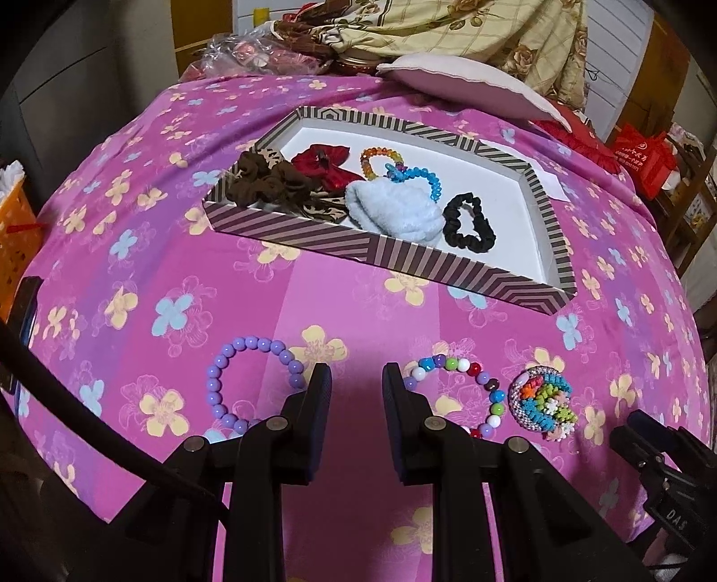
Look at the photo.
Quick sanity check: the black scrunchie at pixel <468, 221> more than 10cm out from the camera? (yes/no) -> yes
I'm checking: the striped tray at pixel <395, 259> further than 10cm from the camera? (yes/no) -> yes
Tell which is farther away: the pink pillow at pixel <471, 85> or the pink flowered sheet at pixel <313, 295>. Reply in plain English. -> My answer is the pink pillow.
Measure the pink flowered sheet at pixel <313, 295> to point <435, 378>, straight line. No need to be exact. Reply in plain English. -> I'd say 11cm.
